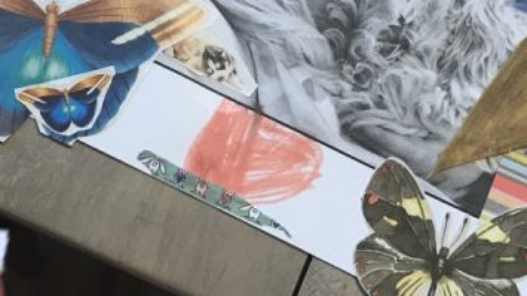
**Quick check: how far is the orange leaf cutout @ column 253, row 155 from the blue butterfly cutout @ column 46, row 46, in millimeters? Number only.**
99

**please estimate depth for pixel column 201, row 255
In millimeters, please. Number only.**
626

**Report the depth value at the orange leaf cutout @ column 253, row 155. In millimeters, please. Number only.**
638

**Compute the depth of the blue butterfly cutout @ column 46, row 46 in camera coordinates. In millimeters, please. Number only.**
641

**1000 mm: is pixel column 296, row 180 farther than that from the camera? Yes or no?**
No

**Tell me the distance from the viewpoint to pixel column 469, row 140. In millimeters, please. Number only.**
649

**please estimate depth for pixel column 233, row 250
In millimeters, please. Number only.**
627

